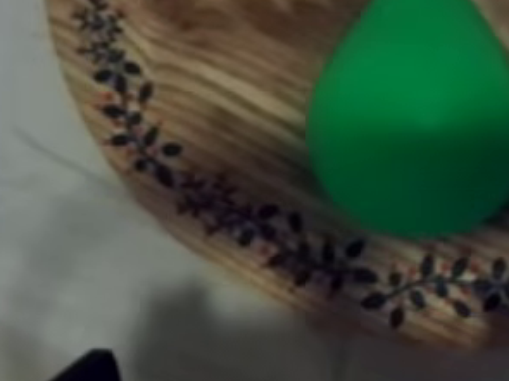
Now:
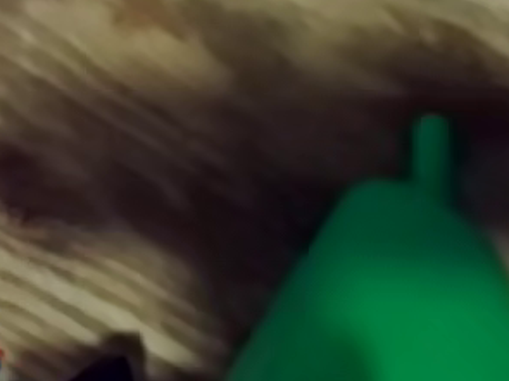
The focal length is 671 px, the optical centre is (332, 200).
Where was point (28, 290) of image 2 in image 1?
[183, 78]
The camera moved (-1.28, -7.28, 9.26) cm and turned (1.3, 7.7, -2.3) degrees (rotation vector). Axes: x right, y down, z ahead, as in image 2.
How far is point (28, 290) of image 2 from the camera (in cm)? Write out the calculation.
Match in image 1: (183, 78)
Lens distortion: too large to triangulate
Depth by eye ≈ 16.8 cm
